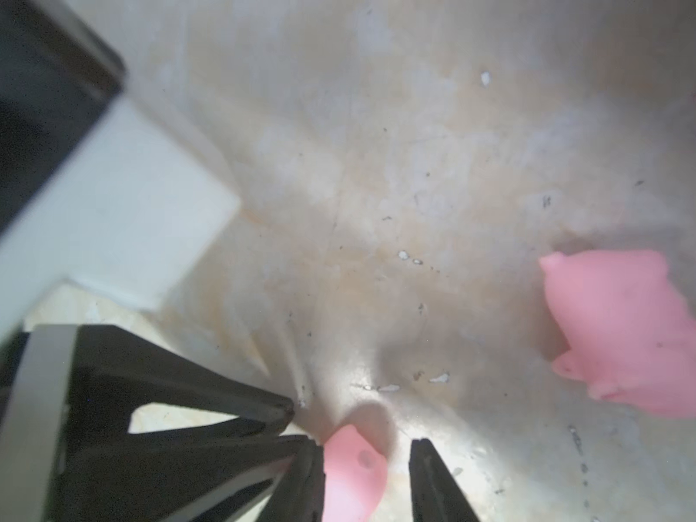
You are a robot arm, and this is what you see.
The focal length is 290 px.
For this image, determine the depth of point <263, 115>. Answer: Roughly 0.135 metres from the viewpoint.
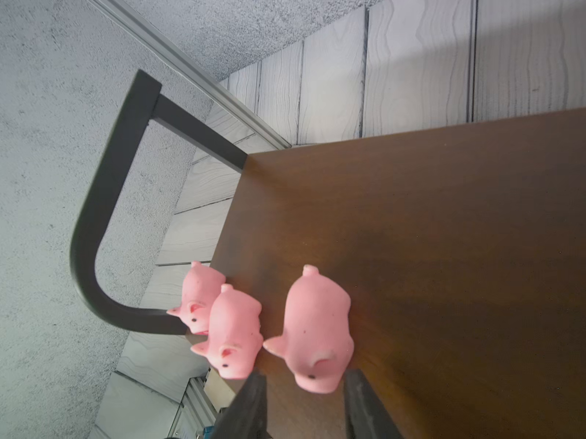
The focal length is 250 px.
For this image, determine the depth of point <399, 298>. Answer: Roughly 0.105 metres from the viewpoint.
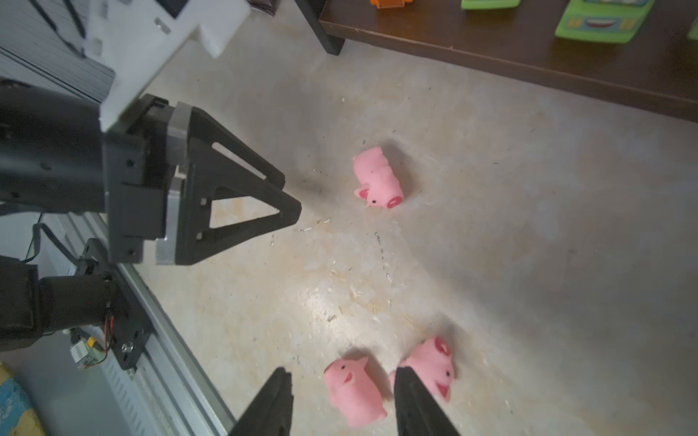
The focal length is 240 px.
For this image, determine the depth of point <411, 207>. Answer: Roughly 0.188 metres from the viewpoint.
